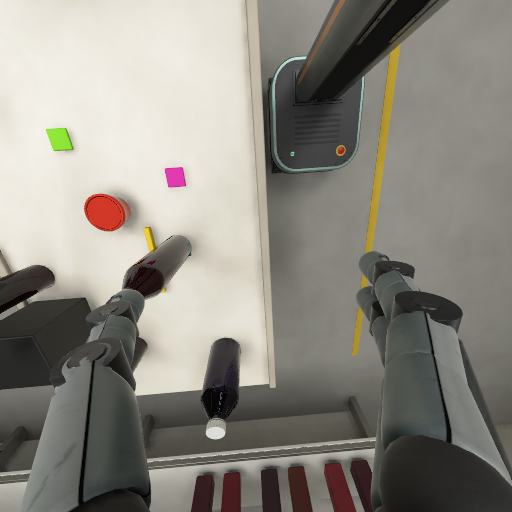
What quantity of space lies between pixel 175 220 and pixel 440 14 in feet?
5.482

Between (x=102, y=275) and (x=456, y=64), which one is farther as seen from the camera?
(x=456, y=64)

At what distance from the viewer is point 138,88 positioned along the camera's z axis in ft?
1.505

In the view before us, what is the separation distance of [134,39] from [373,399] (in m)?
2.828

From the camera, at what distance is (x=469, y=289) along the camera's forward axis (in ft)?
5.310

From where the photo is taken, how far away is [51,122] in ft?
1.554

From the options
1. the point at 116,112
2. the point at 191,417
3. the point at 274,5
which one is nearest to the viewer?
the point at 116,112

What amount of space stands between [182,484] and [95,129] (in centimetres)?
192.0

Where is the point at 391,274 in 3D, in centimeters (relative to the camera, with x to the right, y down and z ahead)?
(6.0, 0.8, 9.0)

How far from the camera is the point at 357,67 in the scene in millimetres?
647

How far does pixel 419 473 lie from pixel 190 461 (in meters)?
1.687

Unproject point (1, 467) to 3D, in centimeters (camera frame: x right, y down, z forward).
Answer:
(-217.0, 180.4, 175.2)

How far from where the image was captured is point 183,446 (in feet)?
5.921

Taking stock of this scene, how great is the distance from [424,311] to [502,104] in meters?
1.979

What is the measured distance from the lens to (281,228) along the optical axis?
138.2 cm

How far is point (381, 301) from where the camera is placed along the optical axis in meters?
0.086

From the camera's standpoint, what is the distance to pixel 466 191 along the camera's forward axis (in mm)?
1349

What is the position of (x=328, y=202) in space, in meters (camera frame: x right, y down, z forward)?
(0.471, -0.348, 1.335)

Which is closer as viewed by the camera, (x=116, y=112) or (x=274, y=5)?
(x=116, y=112)

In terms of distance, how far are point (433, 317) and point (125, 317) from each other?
0.399 feet

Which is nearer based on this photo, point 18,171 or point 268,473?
point 18,171

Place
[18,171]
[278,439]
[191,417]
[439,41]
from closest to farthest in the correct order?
[18,171], [439,41], [278,439], [191,417]

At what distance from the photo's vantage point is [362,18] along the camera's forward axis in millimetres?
442
